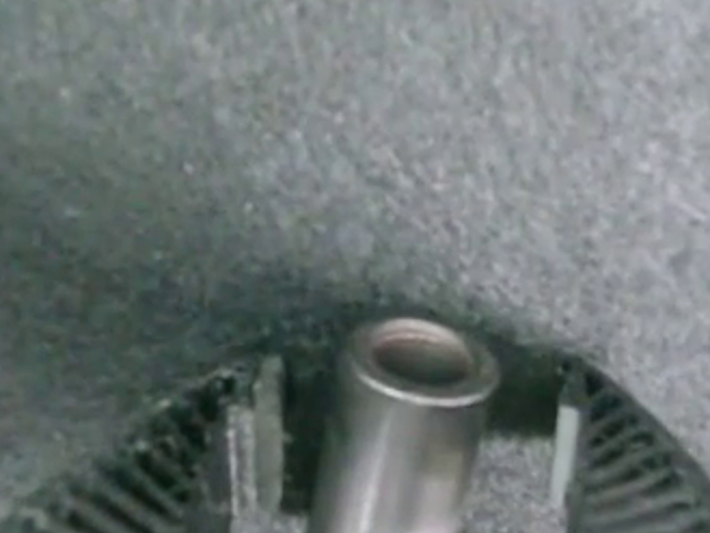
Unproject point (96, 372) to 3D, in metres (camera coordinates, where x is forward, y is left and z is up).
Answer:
(0.139, 0.037, -0.015)

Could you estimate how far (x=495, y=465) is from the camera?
0.483ft

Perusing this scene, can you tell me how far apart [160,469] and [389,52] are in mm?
56

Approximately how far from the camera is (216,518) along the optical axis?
4.53 inches

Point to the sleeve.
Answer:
(398, 480)

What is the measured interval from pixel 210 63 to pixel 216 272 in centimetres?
2.9

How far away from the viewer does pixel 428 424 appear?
0.393ft

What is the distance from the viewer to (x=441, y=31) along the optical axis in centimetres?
11.6

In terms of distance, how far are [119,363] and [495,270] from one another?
0.055 m

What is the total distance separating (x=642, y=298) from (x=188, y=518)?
6.8cm

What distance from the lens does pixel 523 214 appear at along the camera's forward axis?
128mm

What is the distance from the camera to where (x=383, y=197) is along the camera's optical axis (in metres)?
0.126

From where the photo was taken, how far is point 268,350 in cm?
13.8

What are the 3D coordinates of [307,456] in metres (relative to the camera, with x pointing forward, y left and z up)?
(0.147, 0.007, -0.029)

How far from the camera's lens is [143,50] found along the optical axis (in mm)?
117
